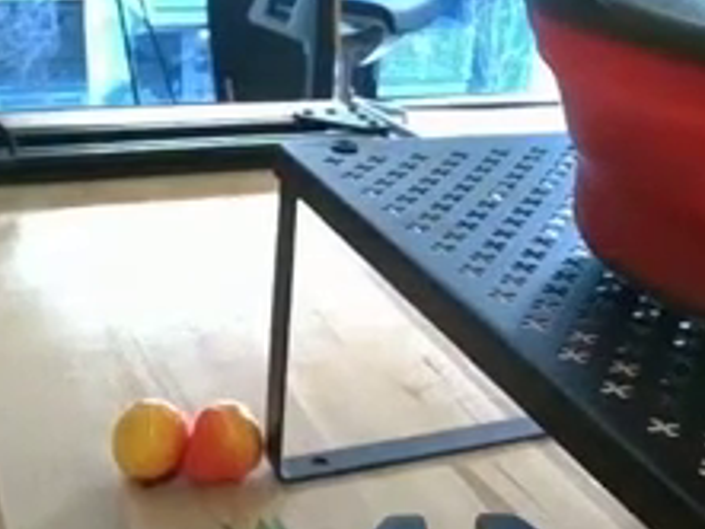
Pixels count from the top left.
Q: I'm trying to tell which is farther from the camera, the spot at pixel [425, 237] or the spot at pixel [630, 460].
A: The spot at pixel [425, 237]
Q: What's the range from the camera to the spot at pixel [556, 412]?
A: ~21.2 cm
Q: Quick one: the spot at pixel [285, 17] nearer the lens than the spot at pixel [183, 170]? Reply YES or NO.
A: NO
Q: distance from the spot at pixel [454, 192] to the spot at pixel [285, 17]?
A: ~316.9 cm
